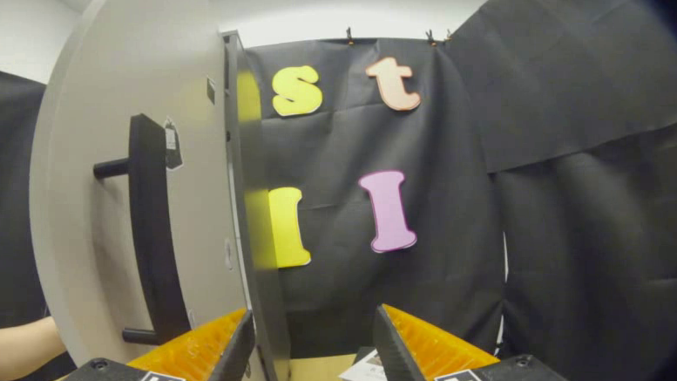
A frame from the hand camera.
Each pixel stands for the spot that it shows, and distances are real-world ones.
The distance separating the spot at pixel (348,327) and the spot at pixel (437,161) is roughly 35.2 inches.
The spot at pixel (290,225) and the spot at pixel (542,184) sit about 41.2 inches from each other.
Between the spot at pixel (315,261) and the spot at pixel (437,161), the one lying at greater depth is the spot at pixel (437,161).
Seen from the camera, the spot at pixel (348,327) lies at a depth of 39.6 inches.
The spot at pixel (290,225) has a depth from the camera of 41.3 inches.
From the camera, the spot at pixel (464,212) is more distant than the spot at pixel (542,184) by 9.4 inches.
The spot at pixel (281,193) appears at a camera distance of 42.4 inches.
